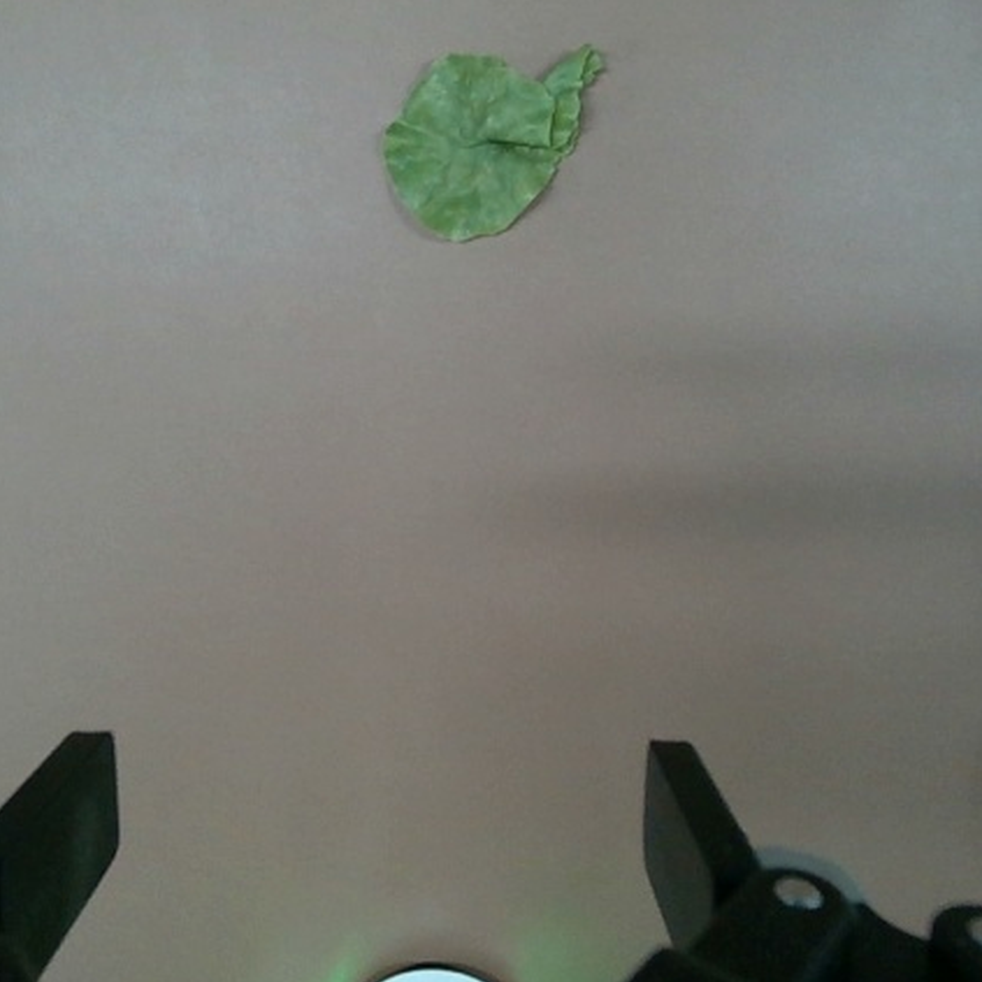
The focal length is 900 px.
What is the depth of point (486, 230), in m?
0.586
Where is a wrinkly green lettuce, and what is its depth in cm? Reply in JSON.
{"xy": [481, 138], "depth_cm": 56.8}
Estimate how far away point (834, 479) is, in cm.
62.0
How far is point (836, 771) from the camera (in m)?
0.665
